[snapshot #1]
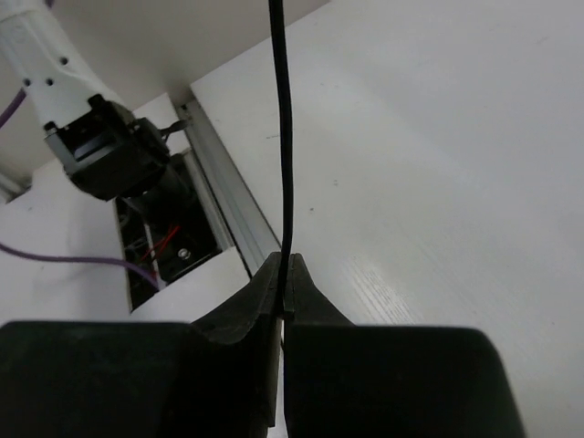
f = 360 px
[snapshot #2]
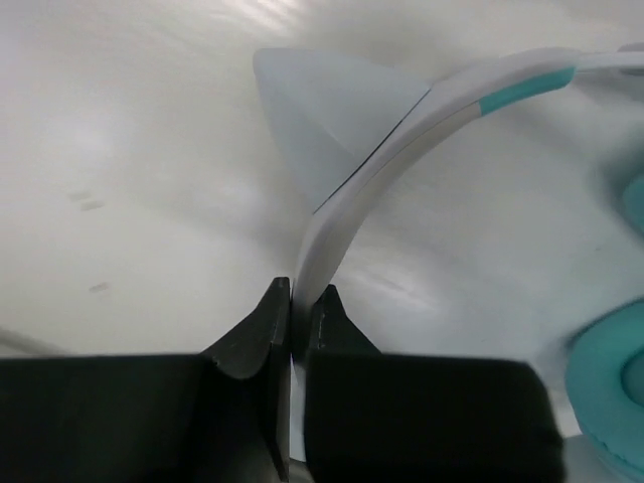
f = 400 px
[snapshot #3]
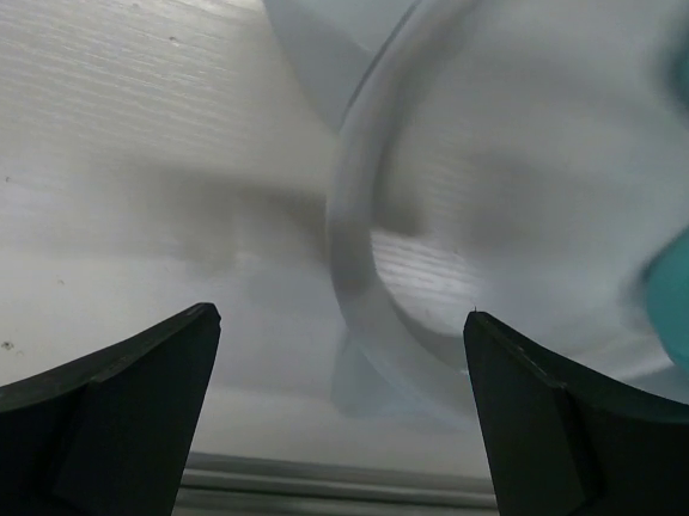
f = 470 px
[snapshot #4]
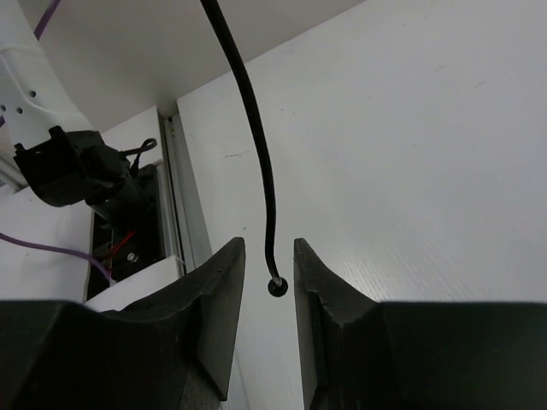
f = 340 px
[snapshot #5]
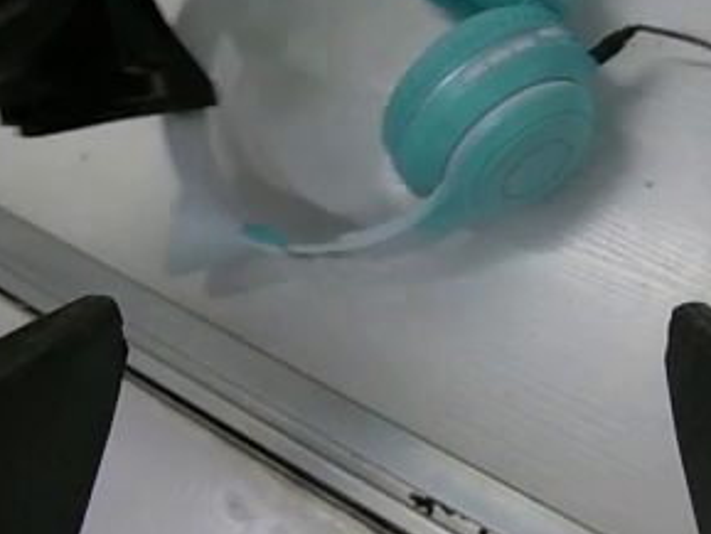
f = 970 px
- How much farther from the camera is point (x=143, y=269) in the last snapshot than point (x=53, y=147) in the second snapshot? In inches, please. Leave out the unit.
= 13.7
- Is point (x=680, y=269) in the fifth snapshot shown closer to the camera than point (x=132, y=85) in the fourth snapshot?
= Yes
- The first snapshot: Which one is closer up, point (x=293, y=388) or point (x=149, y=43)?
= point (x=293, y=388)
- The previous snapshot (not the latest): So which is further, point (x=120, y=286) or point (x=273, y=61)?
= point (x=273, y=61)
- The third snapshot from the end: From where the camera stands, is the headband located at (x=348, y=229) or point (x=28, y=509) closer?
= point (x=28, y=509)
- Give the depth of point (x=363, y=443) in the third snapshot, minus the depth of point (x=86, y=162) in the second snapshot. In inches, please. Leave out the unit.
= 2.7
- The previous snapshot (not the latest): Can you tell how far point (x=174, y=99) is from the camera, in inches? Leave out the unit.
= 26.2
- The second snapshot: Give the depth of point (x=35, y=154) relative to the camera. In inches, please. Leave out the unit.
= 6.0
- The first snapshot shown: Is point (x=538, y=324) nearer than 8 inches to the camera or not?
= No
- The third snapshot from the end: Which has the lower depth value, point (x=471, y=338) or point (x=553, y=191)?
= point (x=471, y=338)
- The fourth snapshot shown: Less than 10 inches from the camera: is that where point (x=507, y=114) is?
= No
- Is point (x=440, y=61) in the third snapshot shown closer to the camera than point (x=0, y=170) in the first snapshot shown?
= Yes
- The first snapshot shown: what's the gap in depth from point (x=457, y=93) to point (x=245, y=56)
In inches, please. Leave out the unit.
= 8.6
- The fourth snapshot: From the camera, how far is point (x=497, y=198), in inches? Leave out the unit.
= 12.0
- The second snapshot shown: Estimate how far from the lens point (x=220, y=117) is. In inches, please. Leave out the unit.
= 5.8
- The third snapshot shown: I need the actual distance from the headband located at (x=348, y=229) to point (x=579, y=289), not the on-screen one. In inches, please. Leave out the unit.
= 4.1
